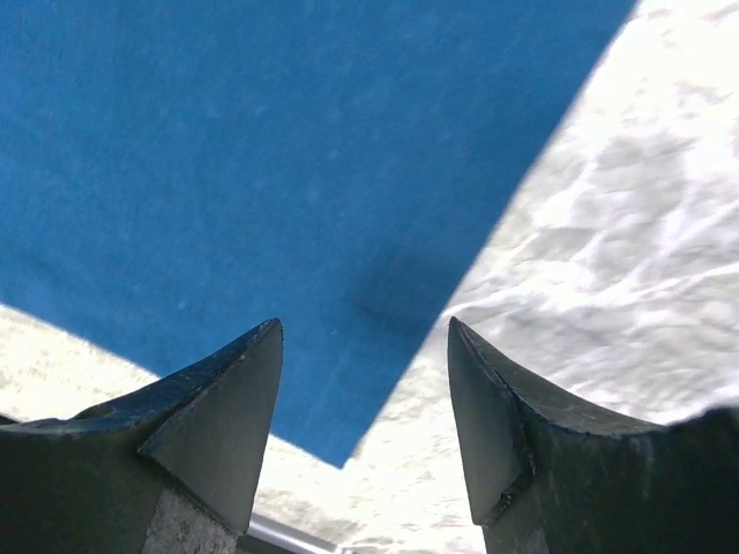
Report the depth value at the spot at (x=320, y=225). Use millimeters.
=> 168 mm
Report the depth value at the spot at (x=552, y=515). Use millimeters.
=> 62 mm
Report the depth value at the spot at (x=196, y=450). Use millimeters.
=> 82 mm
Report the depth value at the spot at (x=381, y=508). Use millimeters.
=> 239 mm
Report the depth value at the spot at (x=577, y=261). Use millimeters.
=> 163 mm
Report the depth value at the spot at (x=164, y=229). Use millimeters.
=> 176 mm
